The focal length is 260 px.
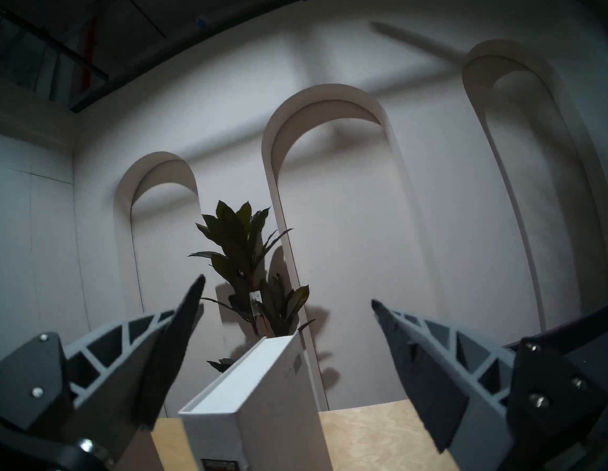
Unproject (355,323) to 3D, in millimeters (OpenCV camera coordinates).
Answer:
(323, 549, 1593)

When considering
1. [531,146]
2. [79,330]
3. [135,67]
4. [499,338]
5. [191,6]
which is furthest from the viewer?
[191,6]

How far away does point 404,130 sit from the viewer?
1.452 meters

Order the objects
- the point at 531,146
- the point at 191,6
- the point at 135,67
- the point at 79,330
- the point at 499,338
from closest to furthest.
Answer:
the point at 499,338
the point at 531,146
the point at 79,330
the point at 135,67
the point at 191,6

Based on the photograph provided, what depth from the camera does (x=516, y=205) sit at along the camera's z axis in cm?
146.5

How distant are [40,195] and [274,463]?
97.80 inches

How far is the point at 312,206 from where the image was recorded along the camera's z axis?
1.715 meters

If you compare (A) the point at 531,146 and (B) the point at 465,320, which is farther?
(A) the point at 531,146

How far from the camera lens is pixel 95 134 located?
6.356ft

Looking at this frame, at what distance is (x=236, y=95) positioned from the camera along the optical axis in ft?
5.548

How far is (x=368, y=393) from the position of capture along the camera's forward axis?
1533 millimetres

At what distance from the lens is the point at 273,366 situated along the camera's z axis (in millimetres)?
201

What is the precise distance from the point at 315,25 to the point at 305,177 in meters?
1.079

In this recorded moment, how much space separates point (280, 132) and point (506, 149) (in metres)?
1.492

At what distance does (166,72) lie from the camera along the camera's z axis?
1.849m

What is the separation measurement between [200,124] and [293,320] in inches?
57.45

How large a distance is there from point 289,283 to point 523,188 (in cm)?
155.9

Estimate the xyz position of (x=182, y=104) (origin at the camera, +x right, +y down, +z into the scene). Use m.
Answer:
(-0.896, -0.976, 1.777)

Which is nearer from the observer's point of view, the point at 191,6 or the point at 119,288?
the point at 119,288

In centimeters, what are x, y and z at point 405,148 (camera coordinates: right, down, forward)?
(57.6, -48.9, 144.2)

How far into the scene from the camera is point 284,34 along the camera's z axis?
65.70 inches

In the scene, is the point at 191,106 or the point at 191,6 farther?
the point at 191,6

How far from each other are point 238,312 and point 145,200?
1319 mm
